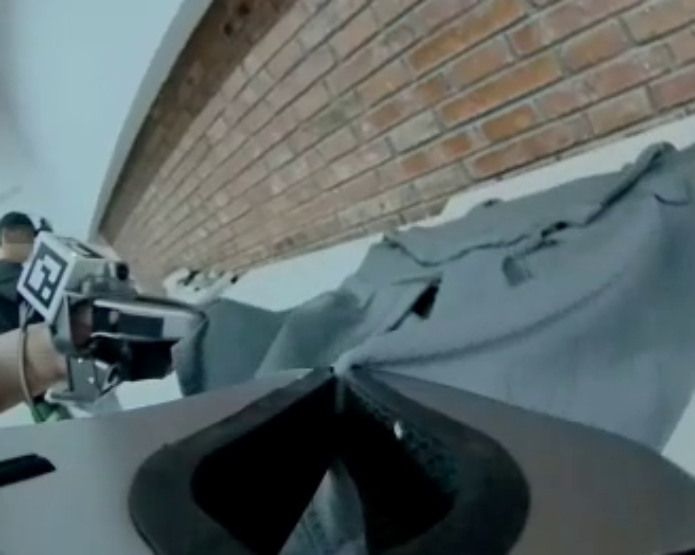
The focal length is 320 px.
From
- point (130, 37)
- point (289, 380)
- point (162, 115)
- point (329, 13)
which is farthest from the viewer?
point (162, 115)

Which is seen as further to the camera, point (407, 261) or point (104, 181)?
point (104, 181)

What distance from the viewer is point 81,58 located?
77.2cm

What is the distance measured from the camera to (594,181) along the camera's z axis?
314mm

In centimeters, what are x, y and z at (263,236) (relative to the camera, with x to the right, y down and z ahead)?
(-28.5, -13.6, 106.1)

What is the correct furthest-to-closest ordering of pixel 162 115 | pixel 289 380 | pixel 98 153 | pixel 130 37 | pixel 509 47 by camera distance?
1. pixel 98 153
2. pixel 162 115
3. pixel 130 37
4. pixel 509 47
5. pixel 289 380

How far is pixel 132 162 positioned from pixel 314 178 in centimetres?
106.7

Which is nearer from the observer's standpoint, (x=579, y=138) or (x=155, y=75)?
(x=579, y=138)

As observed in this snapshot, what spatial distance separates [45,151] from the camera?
5.112ft

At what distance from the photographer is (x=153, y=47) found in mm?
596

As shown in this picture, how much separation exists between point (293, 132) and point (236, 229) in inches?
20.07

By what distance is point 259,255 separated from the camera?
45.03 inches

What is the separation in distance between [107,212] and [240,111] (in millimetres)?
1738

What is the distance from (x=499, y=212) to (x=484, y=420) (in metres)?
0.40

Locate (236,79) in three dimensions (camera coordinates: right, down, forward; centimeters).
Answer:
(-29.9, -51.7, 71.4)

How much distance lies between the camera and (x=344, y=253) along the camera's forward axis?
29.50 inches

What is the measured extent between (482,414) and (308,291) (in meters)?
0.61

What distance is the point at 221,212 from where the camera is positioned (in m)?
1.11

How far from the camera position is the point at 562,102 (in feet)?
1.42

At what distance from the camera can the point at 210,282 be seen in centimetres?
127.8

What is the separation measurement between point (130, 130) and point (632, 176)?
1.38 metres

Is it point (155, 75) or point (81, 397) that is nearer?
point (81, 397)

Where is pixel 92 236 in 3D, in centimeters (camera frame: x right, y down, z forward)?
(-196.5, -24.5, 205.8)
